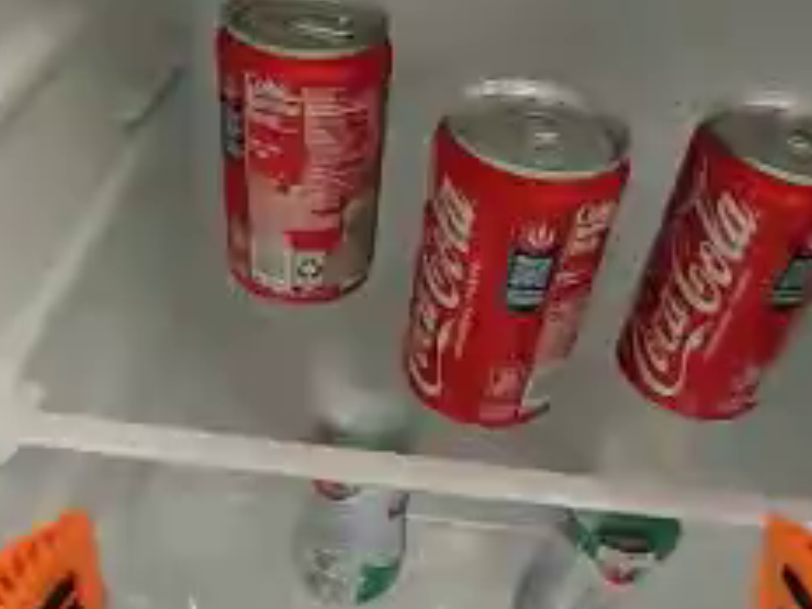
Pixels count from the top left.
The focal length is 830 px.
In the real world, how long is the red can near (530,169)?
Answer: Around 11.0 cm
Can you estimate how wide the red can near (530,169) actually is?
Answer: Around 5.3 cm
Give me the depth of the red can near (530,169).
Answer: Around 22.5 cm
